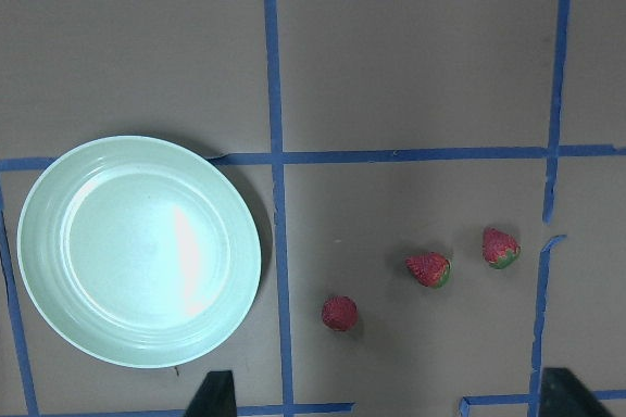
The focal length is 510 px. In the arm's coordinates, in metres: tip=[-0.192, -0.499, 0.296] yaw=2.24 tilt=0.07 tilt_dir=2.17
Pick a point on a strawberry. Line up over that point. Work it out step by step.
Strawberry: at (429, 268)
Where the gripper would land: (347, 232)
Error right in the image: about 0.068 m
Error up in the image: about -0.028 m
Image right, in the arm's axes = (cos(yaw), sin(yaw)) = (cos(2.24), sin(2.24)) = (-0.620, 0.784)
Image up, in the arm's axes = (-sin(yaw), cos(yaw)) = (-0.784, -0.620)
Move = error right * image right + error up * image up = 0.068 * (-0.620, 0.784) + (-0.028) * (-0.784, -0.620) = (-0.020, 0.071) m
Target = tip + move = (-0.192, -0.499) + (-0.020, 0.071) = (-0.212, -0.428) m
Distance to move = sqrt((-0.020)^2 + 0.071^2) = 0.074 m
Already lined up (within 0.02 m)? 0.074 >= 0.02, so no
